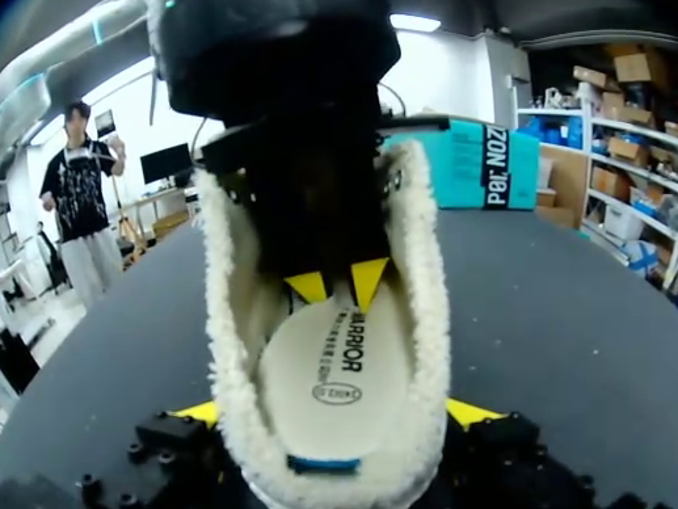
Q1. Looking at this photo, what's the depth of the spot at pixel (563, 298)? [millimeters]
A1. 170 mm.

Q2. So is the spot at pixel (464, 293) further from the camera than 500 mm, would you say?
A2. No.

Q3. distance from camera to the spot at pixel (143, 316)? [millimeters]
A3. 192 mm.

